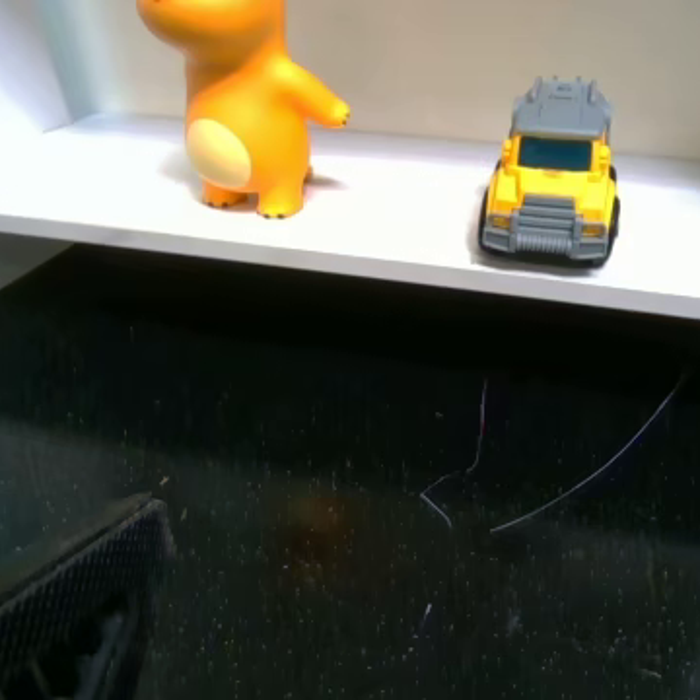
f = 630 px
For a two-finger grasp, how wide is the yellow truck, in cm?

5.1 cm

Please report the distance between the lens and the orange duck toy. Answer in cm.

30.6 cm

